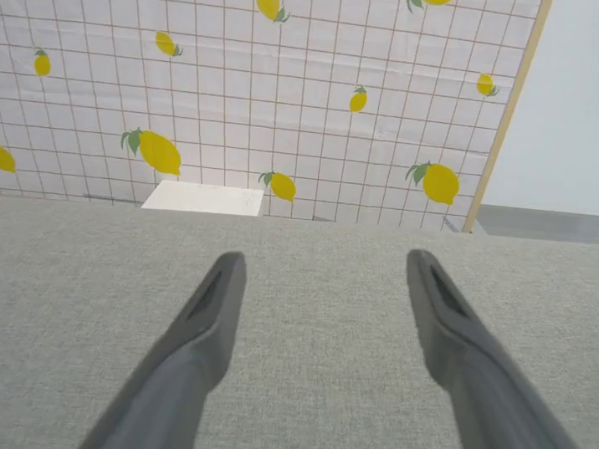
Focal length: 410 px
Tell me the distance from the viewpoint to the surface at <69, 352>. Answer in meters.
That's 0.209 metres.

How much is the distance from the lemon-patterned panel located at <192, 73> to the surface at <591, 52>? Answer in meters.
Just about 0.788 metres.

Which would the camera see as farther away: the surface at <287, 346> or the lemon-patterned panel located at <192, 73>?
That would be the lemon-patterned panel located at <192, 73>.

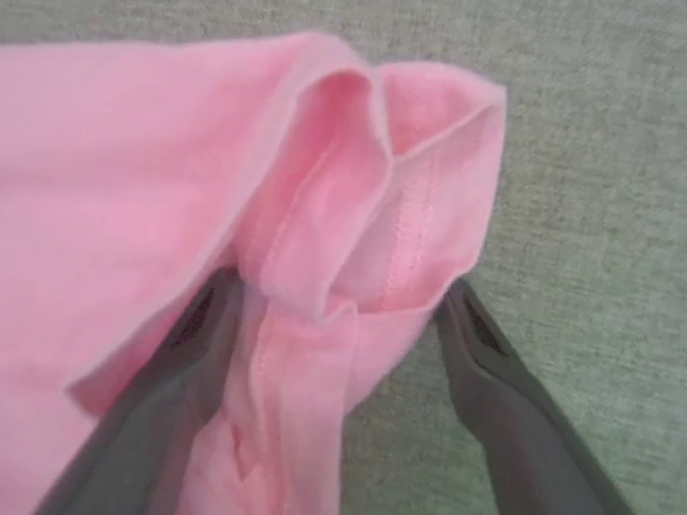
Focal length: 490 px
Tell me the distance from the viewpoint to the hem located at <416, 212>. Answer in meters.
That's 0.097 metres.

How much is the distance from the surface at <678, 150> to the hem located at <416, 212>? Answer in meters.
Just about 0.049 metres.

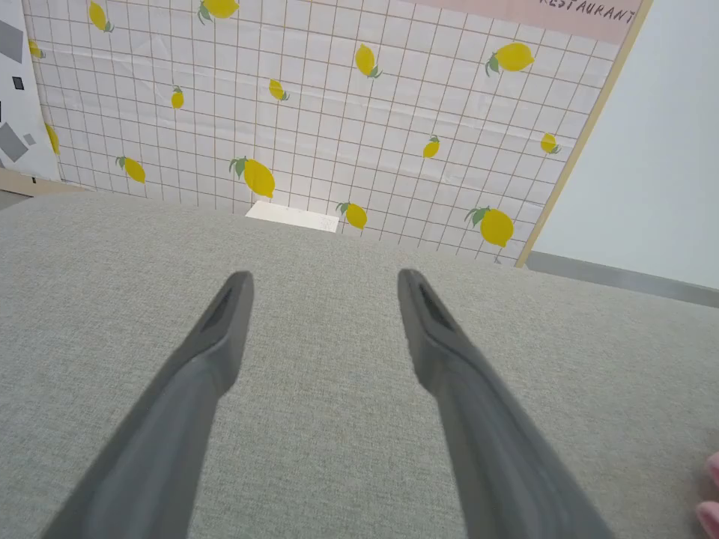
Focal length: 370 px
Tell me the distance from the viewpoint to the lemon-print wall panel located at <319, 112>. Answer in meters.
That's 0.730 metres.

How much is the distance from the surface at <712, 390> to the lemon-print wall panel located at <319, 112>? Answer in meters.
Just about 0.686 metres.

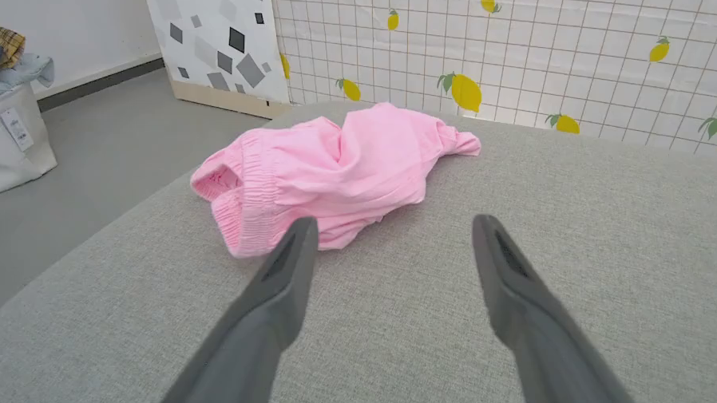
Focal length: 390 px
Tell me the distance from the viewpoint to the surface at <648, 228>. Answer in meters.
That's 0.282 metres.

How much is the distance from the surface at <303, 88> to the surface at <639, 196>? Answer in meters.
Just about 0.946 metres.

